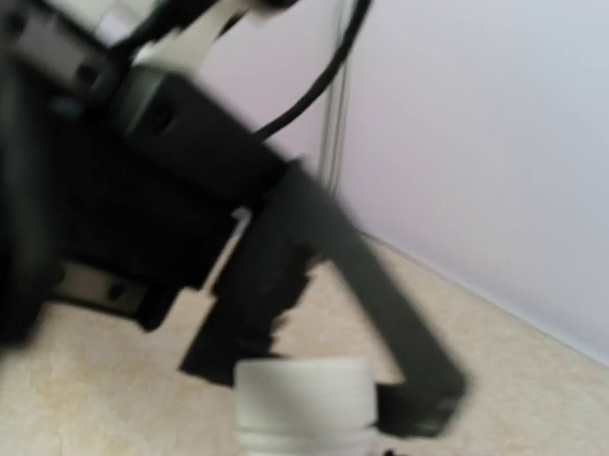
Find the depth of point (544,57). 0.584 meters
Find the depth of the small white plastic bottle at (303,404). 0.075 meters
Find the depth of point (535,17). 0.580 meters
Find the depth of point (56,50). 0.092 meters
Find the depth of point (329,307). 0.648 meters
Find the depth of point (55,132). 0.094 meters
